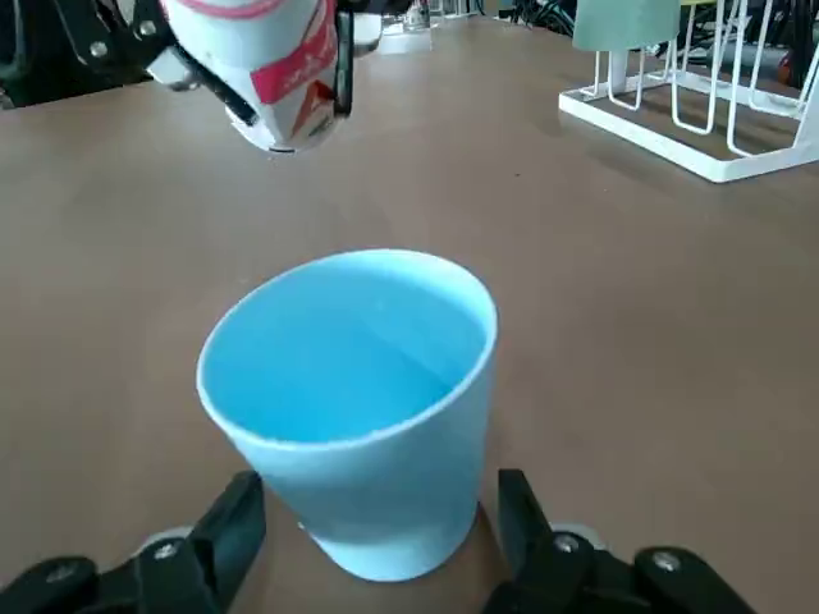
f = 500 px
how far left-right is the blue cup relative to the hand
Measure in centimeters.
left by 1.4 centimeters
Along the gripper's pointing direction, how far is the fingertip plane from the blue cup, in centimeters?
1.8 centimeters
